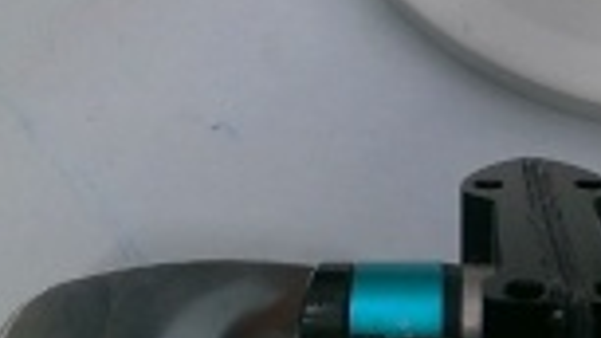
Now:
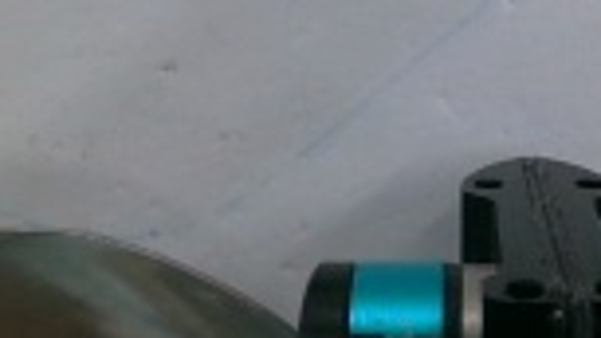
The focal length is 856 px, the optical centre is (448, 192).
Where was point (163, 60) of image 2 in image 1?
out of view
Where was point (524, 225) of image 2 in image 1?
on the gripper
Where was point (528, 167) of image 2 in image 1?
on the gripper
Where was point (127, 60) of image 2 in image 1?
out of view
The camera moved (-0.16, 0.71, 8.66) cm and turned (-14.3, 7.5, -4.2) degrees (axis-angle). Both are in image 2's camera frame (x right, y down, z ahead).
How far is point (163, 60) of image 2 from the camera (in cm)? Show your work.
Match in image 1: out of view, so can't triangulate
Depth by eye ≈ 11.0 cm
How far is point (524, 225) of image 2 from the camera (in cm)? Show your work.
Match in image 1: it moves with the camera, so can't triangulate
Depth by eye ≈ 8.3 cm
